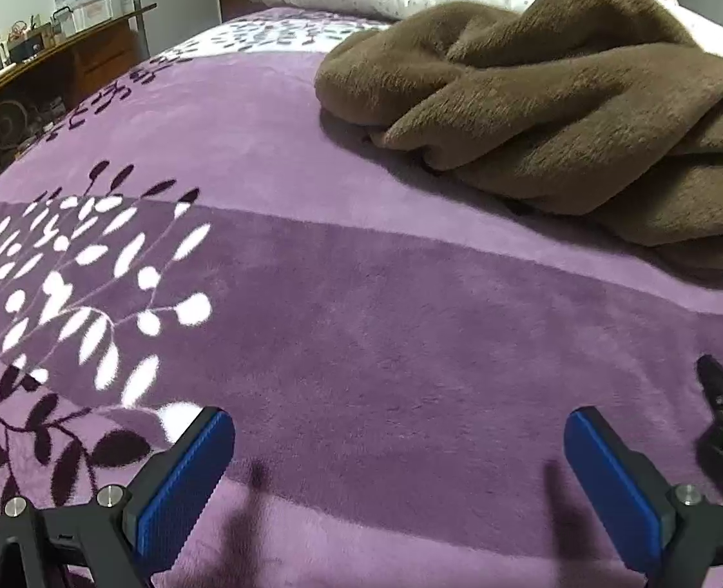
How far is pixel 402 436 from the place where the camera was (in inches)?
6.04

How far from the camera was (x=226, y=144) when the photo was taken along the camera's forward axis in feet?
0.963

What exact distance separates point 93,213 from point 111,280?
0.279 feet

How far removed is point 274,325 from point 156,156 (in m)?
0.214

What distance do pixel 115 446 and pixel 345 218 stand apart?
0.574 ft

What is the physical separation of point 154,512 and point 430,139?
224 mm

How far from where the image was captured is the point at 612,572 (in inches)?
4.02

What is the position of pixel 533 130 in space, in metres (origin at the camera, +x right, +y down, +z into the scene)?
(0.095, -0.093, 0.194)

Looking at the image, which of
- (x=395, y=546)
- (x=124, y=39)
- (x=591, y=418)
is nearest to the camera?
(x=591, y=418)

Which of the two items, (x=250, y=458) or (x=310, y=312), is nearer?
(x=250, y=458)

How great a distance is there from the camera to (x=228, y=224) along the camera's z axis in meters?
0.229

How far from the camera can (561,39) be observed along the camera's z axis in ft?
0.580

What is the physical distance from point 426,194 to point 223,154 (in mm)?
161

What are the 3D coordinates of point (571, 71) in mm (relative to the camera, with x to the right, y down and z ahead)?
(106, -117, 161)

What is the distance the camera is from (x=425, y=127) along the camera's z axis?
0.216 metres

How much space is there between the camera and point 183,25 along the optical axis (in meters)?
2.167

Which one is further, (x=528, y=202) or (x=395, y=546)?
(x=528, y=202)

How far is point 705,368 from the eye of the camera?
0.134 metres

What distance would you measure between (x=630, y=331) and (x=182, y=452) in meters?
0.208

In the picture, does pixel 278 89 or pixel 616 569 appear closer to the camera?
pixel 616 569

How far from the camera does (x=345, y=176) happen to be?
0.843 feet

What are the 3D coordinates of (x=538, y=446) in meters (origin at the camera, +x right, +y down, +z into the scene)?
(0.072, 0.063, 0.143)

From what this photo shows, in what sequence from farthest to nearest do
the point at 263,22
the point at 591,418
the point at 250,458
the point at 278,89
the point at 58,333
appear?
the point at 263,22
the point at 278,89
the point at 58,333
the point at 250,458
the point at 591,418
